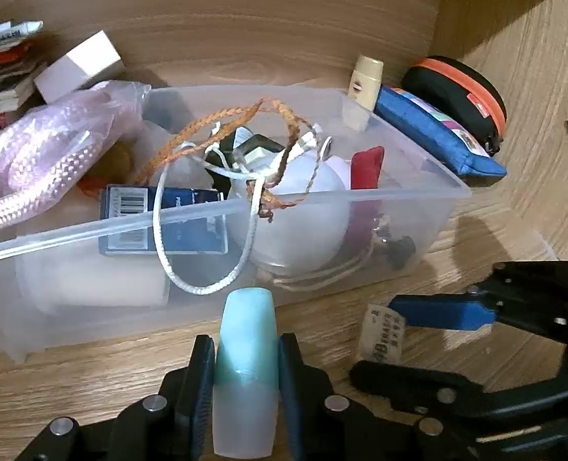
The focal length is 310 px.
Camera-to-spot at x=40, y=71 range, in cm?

17.9 cm

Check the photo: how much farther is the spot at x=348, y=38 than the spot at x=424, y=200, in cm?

20.4 cm

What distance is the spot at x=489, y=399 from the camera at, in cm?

8.2 cm

